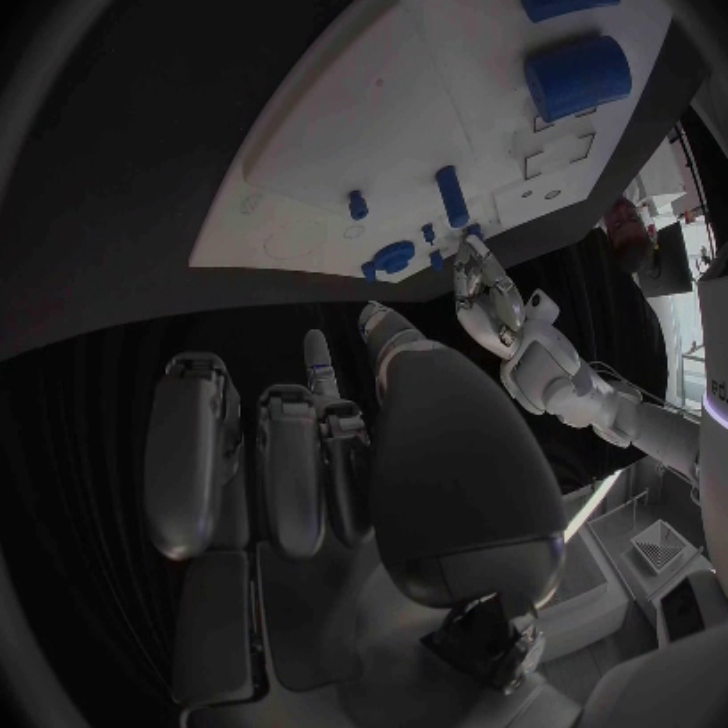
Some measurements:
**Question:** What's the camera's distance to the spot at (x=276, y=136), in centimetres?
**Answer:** 9.4 cm.

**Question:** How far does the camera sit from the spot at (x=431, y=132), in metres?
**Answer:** 0.117 m.

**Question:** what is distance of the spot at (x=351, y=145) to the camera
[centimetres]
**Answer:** 11.4 cm.

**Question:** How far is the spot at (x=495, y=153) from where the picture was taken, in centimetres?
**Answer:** 15.8 cm.

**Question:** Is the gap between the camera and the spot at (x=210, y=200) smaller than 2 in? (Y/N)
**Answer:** N.

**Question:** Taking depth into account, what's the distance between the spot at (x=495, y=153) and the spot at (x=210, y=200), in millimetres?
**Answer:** 229 mm.

